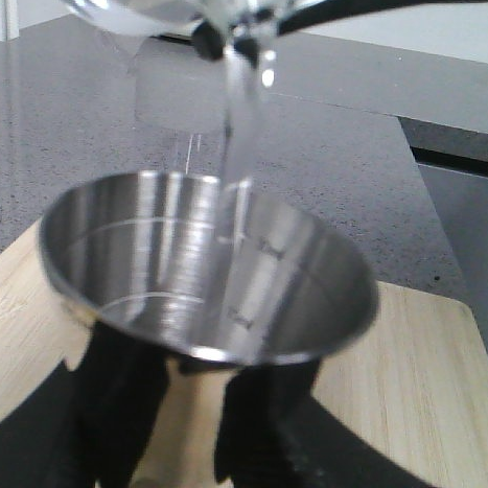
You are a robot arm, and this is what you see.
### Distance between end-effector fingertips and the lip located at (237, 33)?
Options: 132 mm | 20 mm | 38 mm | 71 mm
71 mm

